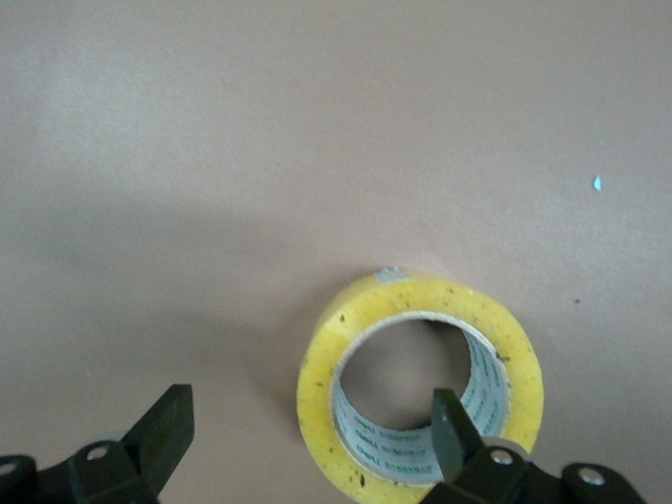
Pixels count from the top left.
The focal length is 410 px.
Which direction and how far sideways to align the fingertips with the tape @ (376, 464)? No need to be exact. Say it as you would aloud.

right by twenty-eight millimetres

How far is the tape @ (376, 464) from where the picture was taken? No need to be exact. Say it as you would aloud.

one hundred ninety-one millimetres

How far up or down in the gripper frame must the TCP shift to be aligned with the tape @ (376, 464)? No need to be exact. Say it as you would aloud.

down by thirty-eight millimetres

